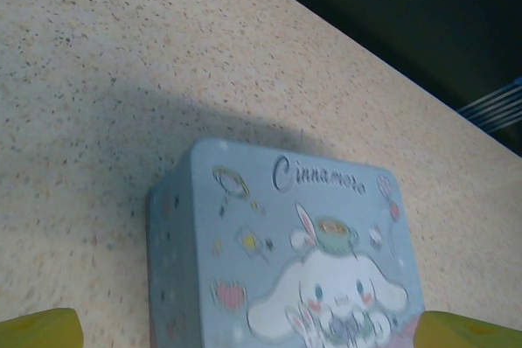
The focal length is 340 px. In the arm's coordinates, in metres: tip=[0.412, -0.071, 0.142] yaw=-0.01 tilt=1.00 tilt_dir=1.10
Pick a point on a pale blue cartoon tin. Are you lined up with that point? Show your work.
Pale blue cartoon tin: pixel (286, 293)
Spot straight below the gripper: (117, 332)
Error right in the image ≈ 0.062 m
Error up in the image ≈ 0.020 m
Image right, in the arm's axes = (cos(yaw), sin(yaw)) = (cos(-0.01), sin(-0.01)) = (1.000, -0.010)
Image up, in the arm's axes = (-sin(yaw), cos(yaw)) = (0.010, 1.000)
Move = error right × image right + error up × image up = 0.062 × (1.000, -0.010) + 0.020 × (0.010, 1.000) = (0.062, 0.019) m
Target = tip + move = (0.412, -0.071) + (0.062, 0.019) = (0.474, -0.052) m
Distance to move = √(0.062² + 0.019²) = 0.065 m
Lined up (within 0.02 m)? 0.065 ≥ 0.02, so no
